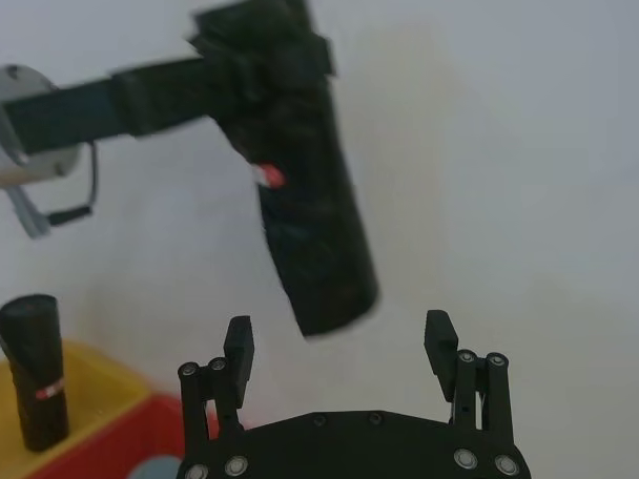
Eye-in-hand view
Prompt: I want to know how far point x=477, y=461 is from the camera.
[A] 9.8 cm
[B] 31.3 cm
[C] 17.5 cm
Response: [A] 9.8 cm

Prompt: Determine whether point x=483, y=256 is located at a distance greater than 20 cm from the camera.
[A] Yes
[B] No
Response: [A] Yes

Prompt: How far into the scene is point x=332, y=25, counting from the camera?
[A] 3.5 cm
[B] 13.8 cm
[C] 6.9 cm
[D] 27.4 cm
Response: [D] 27.4 cm

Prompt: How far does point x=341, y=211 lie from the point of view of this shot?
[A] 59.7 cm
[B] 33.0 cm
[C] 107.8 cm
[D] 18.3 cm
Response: [D] 18.3 cm

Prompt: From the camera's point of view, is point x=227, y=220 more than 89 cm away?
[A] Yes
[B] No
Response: [B] No

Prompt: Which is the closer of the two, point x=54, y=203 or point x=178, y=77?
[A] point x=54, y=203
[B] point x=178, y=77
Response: [B] point x=178, y=77

